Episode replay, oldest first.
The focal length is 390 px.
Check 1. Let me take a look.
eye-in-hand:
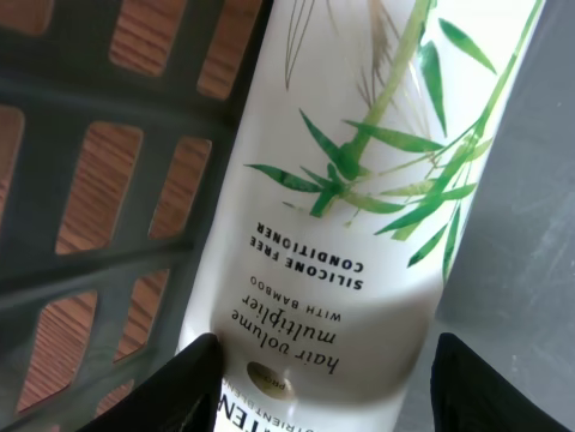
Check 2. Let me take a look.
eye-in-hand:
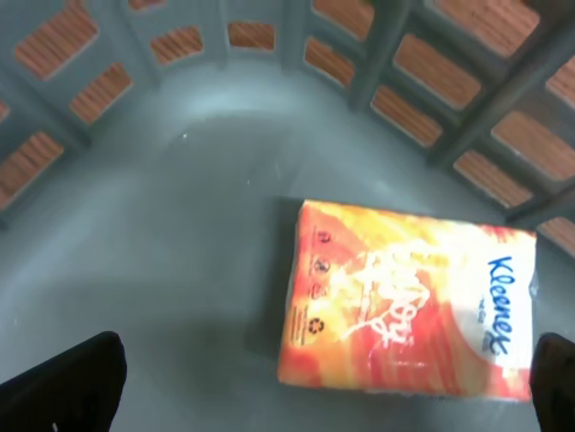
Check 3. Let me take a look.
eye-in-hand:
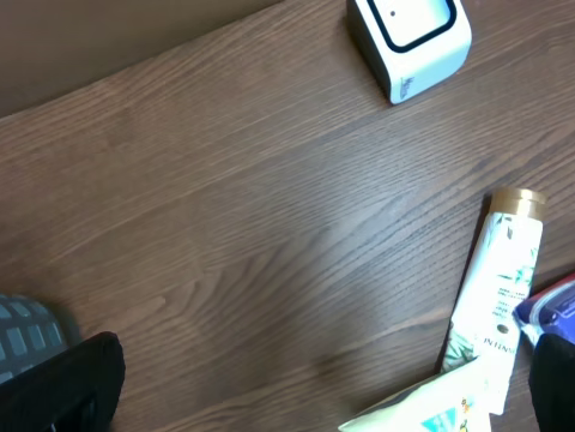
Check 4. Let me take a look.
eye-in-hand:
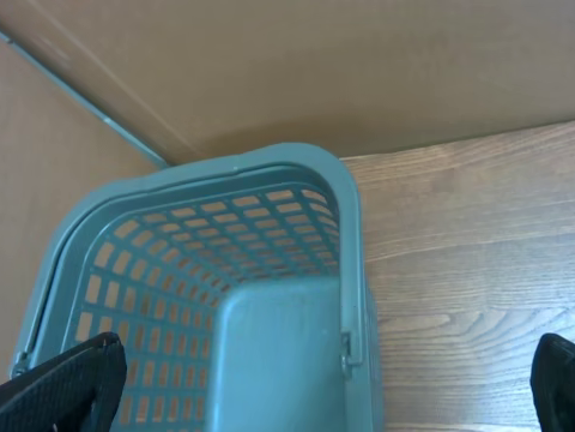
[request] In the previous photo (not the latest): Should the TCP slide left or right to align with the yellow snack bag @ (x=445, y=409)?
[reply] right
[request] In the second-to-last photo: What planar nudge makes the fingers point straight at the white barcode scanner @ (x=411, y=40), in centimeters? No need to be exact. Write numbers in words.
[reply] right by eight centimetres and up by six centimetres
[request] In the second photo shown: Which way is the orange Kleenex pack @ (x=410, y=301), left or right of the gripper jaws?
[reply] right
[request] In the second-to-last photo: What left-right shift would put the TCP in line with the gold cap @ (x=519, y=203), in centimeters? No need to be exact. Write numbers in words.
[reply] right by eighteen centimetres
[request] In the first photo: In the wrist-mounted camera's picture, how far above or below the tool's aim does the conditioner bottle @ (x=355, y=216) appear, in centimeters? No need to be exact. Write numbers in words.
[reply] up by four centimetres
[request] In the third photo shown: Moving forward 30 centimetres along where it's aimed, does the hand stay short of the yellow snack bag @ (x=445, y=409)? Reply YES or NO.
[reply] NO
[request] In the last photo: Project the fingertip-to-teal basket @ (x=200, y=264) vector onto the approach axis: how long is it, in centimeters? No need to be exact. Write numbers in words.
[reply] thirty-five centimetres
